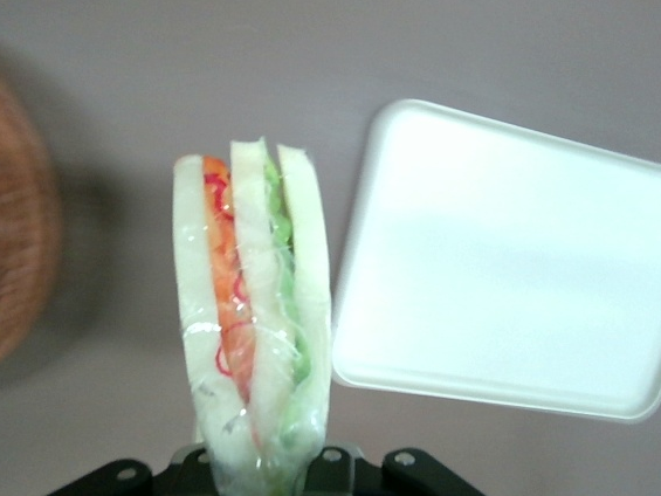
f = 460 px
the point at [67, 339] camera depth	0.387 meters
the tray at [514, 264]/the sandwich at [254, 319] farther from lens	The tray
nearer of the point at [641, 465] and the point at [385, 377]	The point at [385, 377]
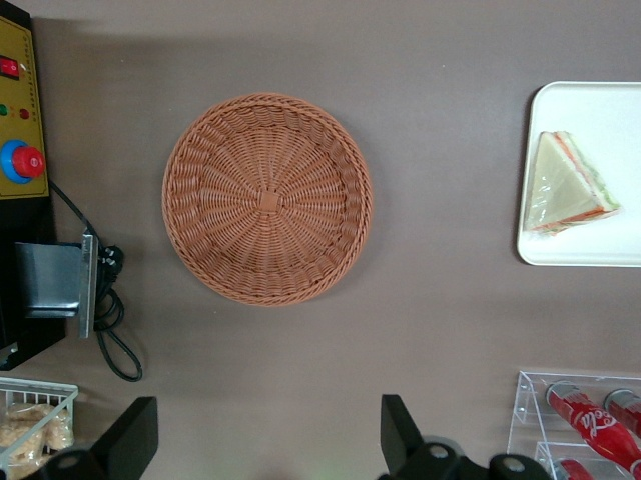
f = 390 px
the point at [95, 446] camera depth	0.108 meters
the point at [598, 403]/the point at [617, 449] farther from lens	The point at [598, 403]
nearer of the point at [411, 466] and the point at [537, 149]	The point at [411, 466]
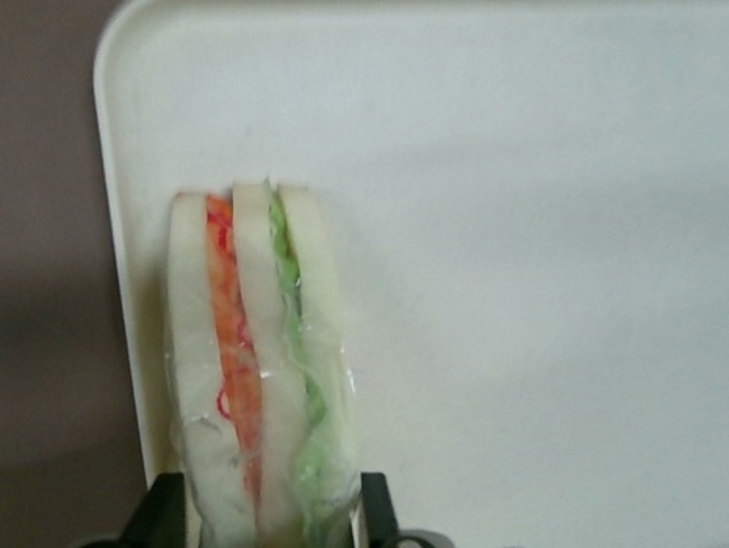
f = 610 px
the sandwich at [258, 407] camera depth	0.146 meters
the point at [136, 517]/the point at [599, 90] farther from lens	The point at [599, 90]
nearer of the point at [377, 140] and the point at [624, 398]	The point at [377, 140]
